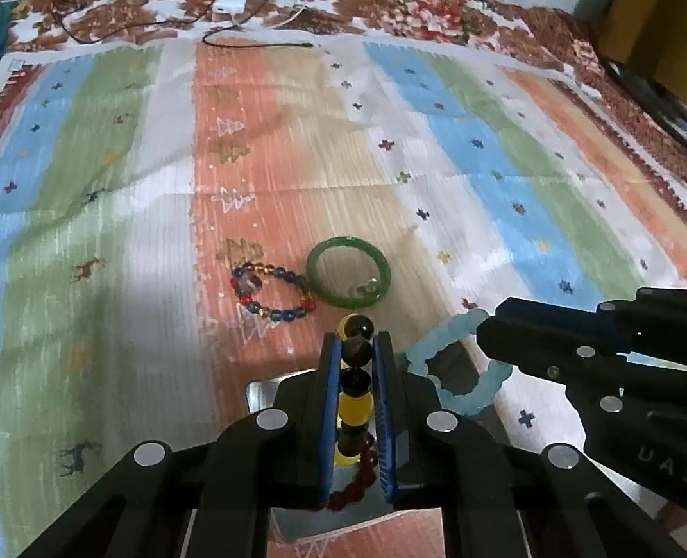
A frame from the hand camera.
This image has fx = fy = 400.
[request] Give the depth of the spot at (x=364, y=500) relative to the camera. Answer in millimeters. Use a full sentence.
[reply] From the viewpoint of this photo, the spot at (x=364, y=500) is 229 millimetres away.
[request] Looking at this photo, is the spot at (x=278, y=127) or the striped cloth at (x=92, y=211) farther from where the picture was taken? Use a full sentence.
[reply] Seen from the camera, of the spot at (x=278, y=127) and the striped cloth at (x=92, y=211) the further one is the spot at (x=278, y=127).
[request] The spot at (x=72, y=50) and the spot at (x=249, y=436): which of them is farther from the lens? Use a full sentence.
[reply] Of the two, the spot at (x=72, y=50) and the spot at (x=249, y=436), the farther is the spot at (x=72, y=50).
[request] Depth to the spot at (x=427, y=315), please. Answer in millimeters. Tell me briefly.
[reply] The depth of the spot at (x=427, y=315) is 330 millimetres.
